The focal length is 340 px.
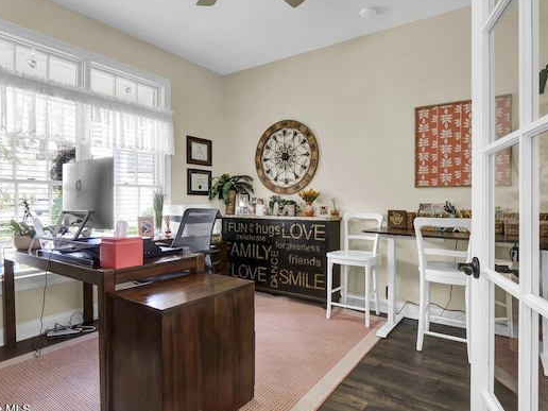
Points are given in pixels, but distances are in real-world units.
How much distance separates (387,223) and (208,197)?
2.29 meters

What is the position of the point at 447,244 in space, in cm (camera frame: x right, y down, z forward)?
(161, 36, 316)

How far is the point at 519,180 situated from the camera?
91cm

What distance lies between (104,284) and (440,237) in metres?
2.36

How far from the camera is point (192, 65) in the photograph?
4279 mm

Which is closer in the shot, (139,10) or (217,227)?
(139,10)

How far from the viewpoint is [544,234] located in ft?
2.74

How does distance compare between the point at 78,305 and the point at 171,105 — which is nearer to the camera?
the point at 78,305

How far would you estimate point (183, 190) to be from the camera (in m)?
4.16

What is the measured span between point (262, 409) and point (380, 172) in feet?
8.23

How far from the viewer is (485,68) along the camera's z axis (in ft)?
3.81

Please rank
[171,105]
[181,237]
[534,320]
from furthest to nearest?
[171,105], [181,237], [534,320]

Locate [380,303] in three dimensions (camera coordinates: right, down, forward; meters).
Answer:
(1.10, 1.00, 3.51)

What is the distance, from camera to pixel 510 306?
98cm

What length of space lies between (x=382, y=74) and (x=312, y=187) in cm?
140

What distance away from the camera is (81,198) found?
2.20m

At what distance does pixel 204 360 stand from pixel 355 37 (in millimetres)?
3459

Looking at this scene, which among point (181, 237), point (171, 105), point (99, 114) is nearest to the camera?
point (181, 237)

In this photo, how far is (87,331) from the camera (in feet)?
9.70

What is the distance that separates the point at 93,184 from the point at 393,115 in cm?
280

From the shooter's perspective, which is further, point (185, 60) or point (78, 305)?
point (185, 60)

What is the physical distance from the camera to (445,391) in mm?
2038

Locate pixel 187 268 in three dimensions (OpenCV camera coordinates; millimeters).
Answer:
(-534, 385, 2109)
